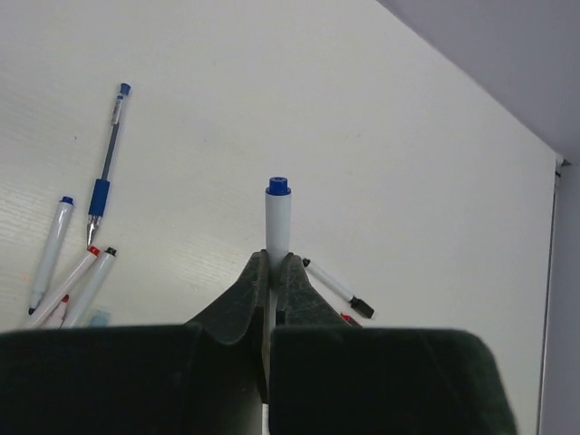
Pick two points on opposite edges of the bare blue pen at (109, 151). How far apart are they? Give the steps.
Actual size ≈ 13.7 cm
Endpoints: (88, 246), (125, 83)
Apparent size = √((125 − 88)² + (246 − 83)²) = 167 px
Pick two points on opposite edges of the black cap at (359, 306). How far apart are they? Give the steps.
Actual size ≈ 3.1 cm
Endpoints: (351, 299), (372, 316)
Apparent size = √((372 − 351)² + (316 − 299)²) = 27 px
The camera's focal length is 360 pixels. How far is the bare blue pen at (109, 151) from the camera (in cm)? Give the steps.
Depth = focal length × actual size / apparent size = 360 × 13.7 / 167 = 29.5 cm
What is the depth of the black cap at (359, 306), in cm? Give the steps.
Depth = focal length × actual size / apparent size = 360 × 3.1 / 27 = 41.3 cm
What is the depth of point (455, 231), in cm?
49.7
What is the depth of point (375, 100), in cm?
44.4
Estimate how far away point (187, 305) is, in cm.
30.7
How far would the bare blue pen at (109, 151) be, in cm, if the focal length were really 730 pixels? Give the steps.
Depth = focal length × actual size / apparent size = 730 × 13.7 / 167 = 59.9 cm
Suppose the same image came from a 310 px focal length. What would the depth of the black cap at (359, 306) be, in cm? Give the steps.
Depth = focal length × actual size / apparent size = 310 × 3.1 / 27 = 35.6 cm
